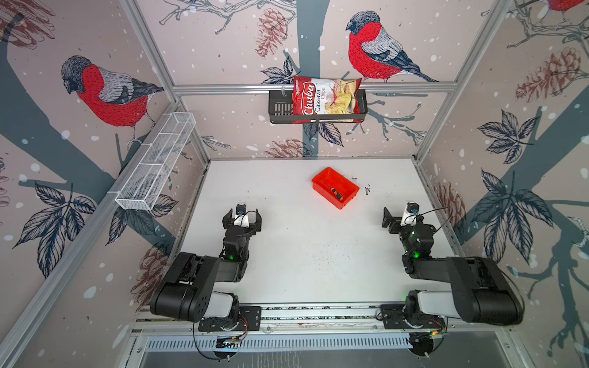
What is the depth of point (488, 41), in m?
0.798
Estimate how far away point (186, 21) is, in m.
0.777
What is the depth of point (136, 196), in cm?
69.6
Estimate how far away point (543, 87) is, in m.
0.609
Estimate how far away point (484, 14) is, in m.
0.770
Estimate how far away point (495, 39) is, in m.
0.782
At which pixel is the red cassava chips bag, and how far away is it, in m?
(312, 95), 0.890 m
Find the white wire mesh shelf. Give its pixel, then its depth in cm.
(141, 191), 70.7 cm
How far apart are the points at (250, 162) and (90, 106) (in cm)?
68.7
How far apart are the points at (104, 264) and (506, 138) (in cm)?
129.5
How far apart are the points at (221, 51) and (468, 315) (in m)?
1.081
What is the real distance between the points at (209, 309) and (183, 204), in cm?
68.9
